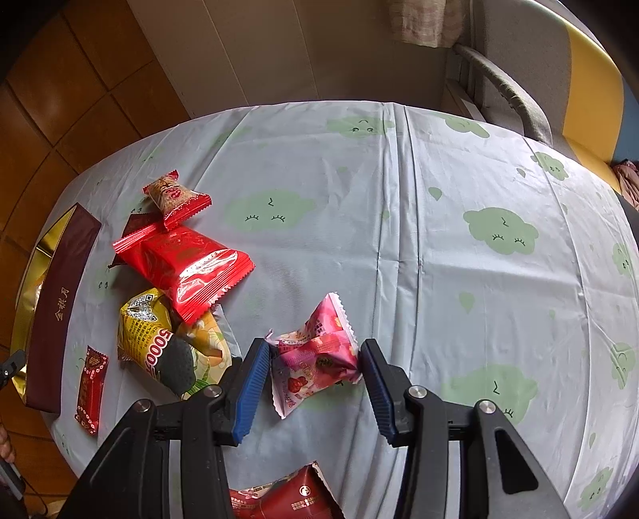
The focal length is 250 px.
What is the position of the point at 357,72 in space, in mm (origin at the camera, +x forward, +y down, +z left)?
(797, -922, -194)

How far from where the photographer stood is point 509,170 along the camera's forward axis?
0.163m

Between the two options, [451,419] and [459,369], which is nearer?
[451,419]

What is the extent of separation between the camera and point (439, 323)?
127mm

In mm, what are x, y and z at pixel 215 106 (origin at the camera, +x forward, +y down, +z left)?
(1076, -992, 565)

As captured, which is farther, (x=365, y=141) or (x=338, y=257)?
(x=365, y=141)

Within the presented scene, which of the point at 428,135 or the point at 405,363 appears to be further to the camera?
the point at 428,135

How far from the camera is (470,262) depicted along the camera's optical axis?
0.137 m

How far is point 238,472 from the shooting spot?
0.105m

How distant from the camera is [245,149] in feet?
0.734

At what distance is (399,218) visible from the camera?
15.9 centimetres

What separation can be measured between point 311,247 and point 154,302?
0.363 feet

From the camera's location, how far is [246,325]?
145mm

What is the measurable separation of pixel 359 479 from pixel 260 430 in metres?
0.061

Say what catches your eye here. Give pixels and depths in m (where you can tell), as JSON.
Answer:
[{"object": "yellow packet", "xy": [160, 339], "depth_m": 0.116}, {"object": "small red bar", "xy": [92, 389]}, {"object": "tablecloth", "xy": [439, 240], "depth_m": 0.148}, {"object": "pink snack packet", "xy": [316, 355], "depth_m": 0.103}, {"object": "large red packet", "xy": [188, 268], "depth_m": 0.130}]

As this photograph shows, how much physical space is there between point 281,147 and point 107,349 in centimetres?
25.2

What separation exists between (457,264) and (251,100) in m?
1.375

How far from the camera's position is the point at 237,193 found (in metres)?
0.195
